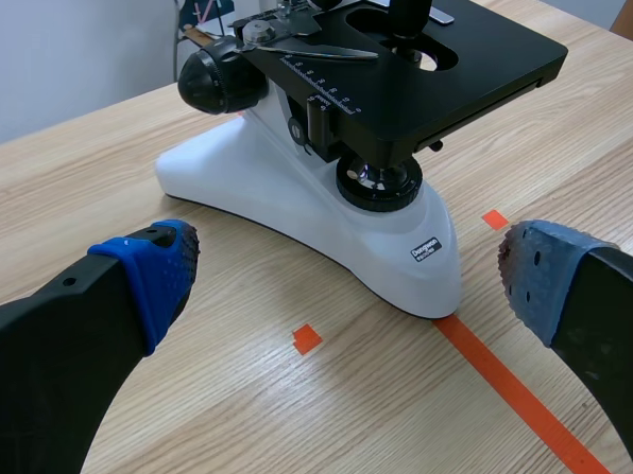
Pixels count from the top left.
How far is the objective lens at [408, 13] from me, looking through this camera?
218 mm.
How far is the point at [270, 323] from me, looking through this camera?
326 mm.
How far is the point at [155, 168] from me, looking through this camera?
382 mm.
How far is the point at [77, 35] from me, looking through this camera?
1203 mm.
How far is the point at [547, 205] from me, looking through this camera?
403 mm.
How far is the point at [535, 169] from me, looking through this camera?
435 mm.
